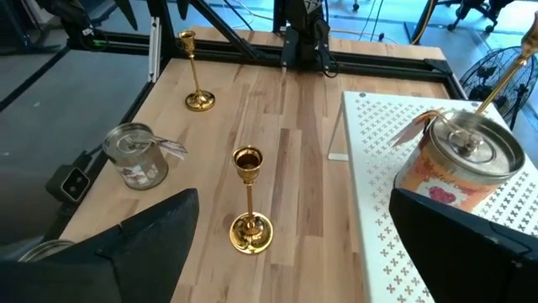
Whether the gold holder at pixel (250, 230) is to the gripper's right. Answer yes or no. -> no
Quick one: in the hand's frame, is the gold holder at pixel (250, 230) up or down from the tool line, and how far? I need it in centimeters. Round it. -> down 20 centimeters
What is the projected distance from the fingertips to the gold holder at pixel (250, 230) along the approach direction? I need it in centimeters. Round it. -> 25 centimeters
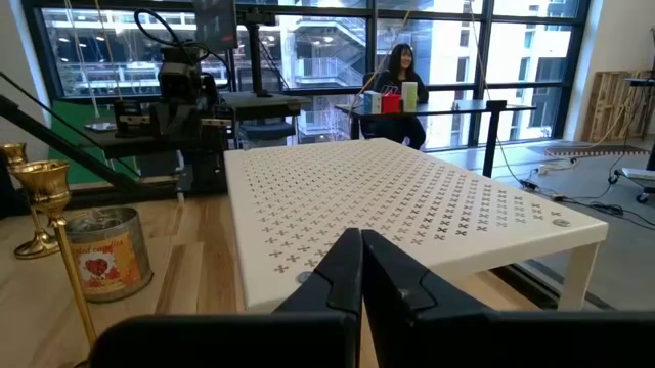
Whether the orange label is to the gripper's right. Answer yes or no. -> no
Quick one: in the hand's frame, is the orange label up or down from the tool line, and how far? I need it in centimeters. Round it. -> down 15 centimeters
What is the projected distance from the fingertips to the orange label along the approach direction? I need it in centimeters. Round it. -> 22 centimeters
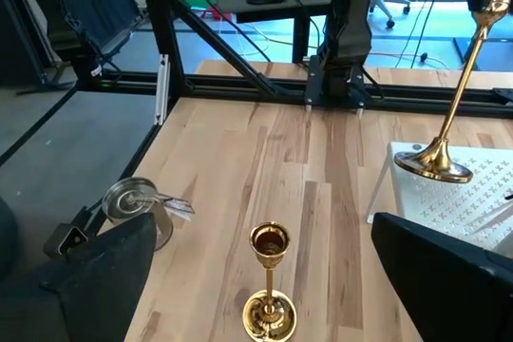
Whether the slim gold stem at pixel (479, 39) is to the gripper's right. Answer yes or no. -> yes
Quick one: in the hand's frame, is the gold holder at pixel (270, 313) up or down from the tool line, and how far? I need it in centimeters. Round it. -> down 24 centimeters
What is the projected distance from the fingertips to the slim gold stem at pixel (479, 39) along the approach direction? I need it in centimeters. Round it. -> 18 centimeters
